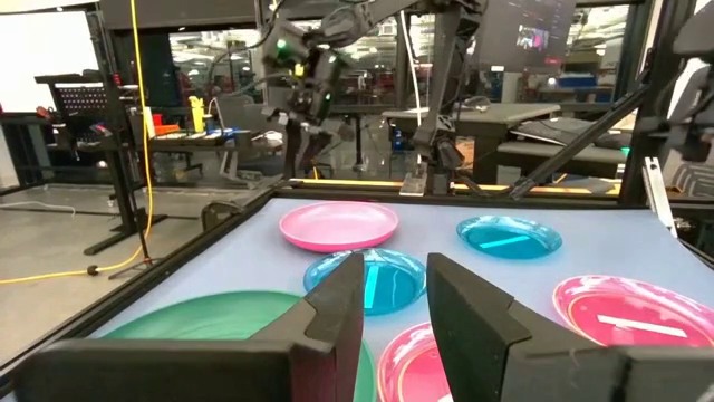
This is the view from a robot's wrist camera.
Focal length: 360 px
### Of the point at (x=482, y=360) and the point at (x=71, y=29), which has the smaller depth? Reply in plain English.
Should be the point at (x=482, y=360).

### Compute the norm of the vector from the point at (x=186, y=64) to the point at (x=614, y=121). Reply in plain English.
It's about 3.48 meters.

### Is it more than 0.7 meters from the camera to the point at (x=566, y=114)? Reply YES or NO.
YES

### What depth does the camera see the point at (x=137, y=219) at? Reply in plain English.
Depth: 2.48 meters.

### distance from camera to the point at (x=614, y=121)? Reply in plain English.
Somewhere near 0.65 meters.

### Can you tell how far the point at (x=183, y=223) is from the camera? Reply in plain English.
Estimated at 2.70 meters.

